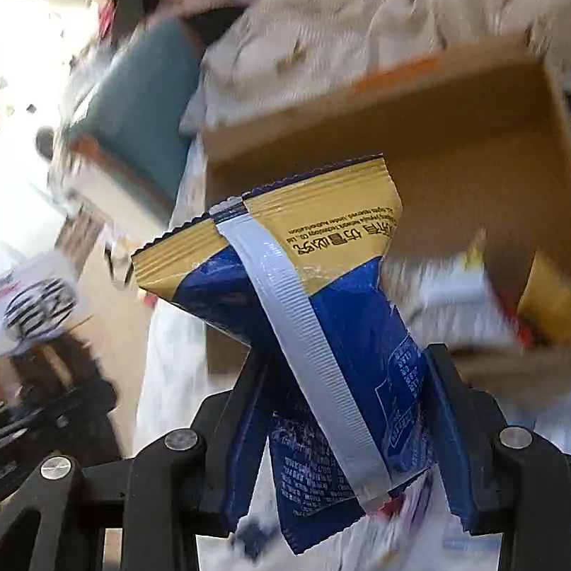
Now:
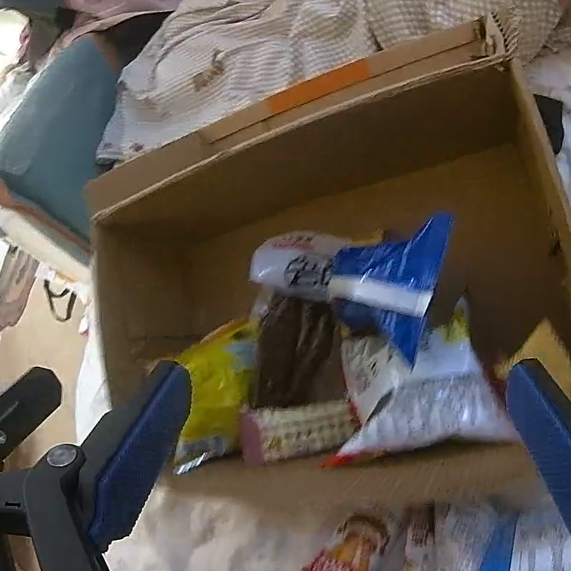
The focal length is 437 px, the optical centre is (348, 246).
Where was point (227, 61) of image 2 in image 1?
[308, 49]
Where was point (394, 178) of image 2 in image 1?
[454, 146]
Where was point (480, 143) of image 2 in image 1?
[522, 121]
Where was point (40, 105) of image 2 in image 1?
[131, 75]
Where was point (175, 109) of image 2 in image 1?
[256, 89]
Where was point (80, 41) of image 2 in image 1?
[165, 22]
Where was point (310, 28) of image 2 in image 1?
[385, 25]
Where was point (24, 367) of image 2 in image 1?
[75, 329]
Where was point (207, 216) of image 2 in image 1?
[301, 166]
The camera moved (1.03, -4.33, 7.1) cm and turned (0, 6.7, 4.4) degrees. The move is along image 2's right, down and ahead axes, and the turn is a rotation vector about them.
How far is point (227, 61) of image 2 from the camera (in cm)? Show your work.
Match in image 1: (308, 49)
Lens distortion: too large to triangulate
Depth ≈ 57.5 cm
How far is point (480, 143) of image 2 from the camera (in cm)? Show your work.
Match in image 1: (522, 121)
Lens distortion: too large to triangulate
Depth ≈ 26.0 cm
